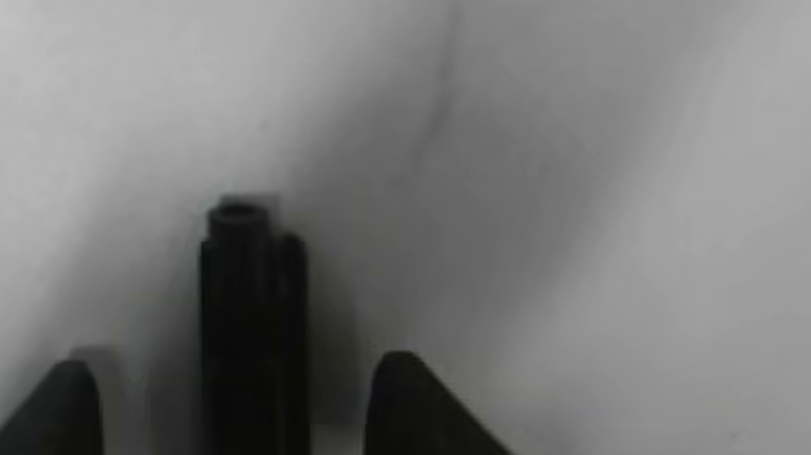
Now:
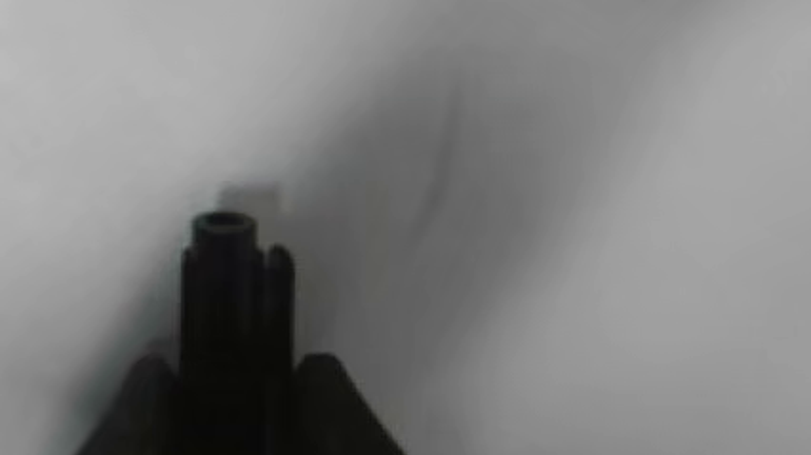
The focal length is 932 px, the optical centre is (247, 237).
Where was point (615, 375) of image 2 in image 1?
[664, 317]
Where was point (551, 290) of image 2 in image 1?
[588, 227]
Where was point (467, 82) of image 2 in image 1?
[484, 2]
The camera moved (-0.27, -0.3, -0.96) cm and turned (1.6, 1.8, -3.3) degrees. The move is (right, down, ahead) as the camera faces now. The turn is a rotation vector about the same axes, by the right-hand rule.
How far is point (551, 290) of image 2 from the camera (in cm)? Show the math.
In image 1: (588, 227)
Lens distortion: small
Corrected for the turn = (588, 227) rotated by (-1.6, -1.8, 3.3) degrees = (555, 272)
Shift in y = 272 − 290 = -18 px
Pixels from centre = 272 − 237 = 35 px
Depth = (focal length × move down − pixels from centre × move ahead) ÷ shift = (932 × (-0.3) − 35 × (-0.96)) ÷ (-18) = (-279.6 − (-33.6)) ÷ (-18) = -246 ÷ (-18) = 13.7 cm
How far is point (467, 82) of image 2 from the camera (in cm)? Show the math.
In image 1: (484, 2)
Lens distortion: small
Corrected for the turn = (484, 2) rotated by (-1.6, -1.8, 3.3) degrees = (464, 44)
Shift in y = 44 − 82 = -38 px
Pixels from centre = 44 − 237 = -193 px
Depth = (focal length × move down − pixels from centre × move ahead) ÷ shift = (932 × (-0.3) − (-193) × (-0.96)) ÷ (-38) = (-279.6 − 185.28) ÷ (-38) = -464.88 ÷ (-38) = 12.2 cm
